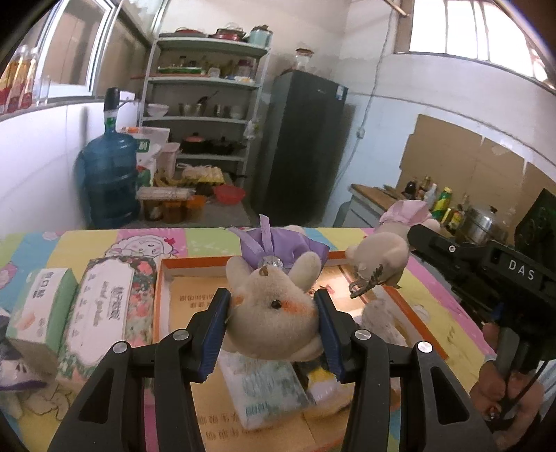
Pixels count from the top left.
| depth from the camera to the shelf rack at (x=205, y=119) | 1.573 m |
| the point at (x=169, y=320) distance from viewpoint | 0.195 m |
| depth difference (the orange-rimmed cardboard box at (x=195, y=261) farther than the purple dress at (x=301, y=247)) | 0.107 m |
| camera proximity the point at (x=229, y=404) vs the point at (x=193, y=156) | the point at (x=229, y=404) |
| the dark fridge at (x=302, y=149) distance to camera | 1.776 m |
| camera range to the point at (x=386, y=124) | 1.428 m |
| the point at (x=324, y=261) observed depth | 0.141 m |
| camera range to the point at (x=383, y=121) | 1.449 m |
